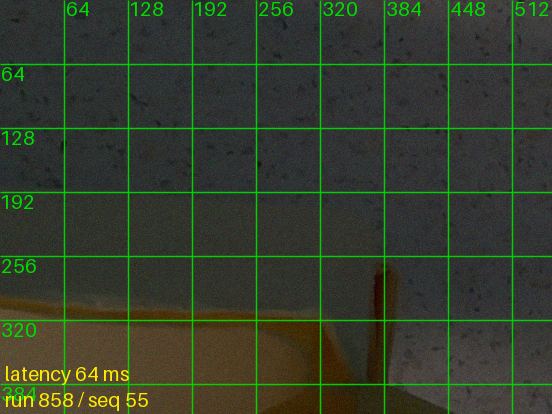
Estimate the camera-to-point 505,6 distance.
212mm.
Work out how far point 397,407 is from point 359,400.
5mm.
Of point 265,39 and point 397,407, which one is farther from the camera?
Point 265,39.
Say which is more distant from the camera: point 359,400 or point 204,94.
Point 204,94.
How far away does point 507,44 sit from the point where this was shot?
211mm.
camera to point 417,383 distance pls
201mm.
